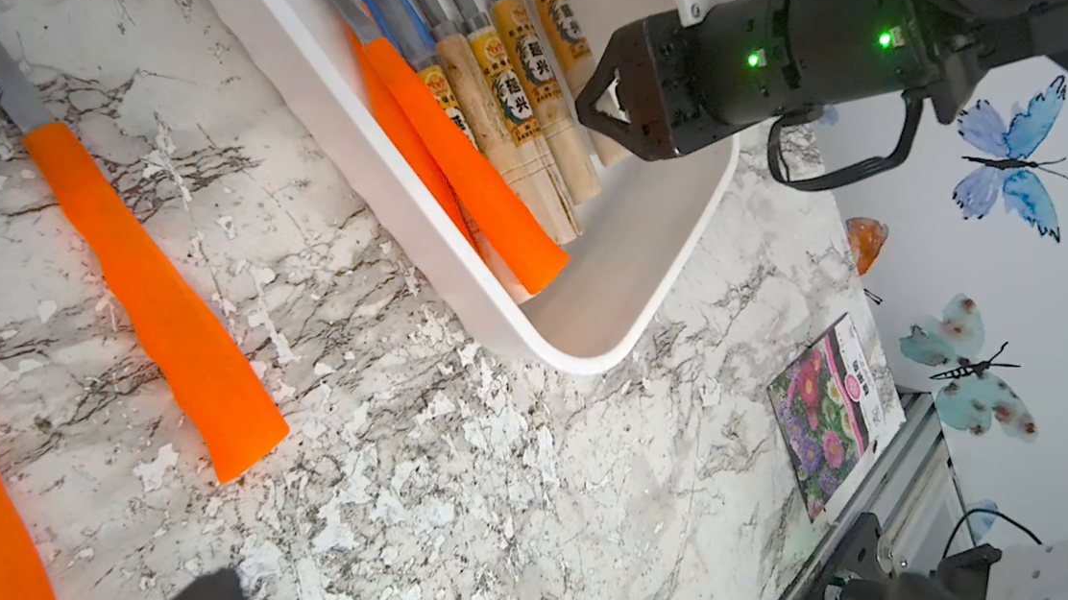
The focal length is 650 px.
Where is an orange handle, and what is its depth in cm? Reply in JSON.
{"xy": [210, 377], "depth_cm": 25.5}
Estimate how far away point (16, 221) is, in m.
0.241
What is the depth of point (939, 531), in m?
0.688
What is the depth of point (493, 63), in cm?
37.5
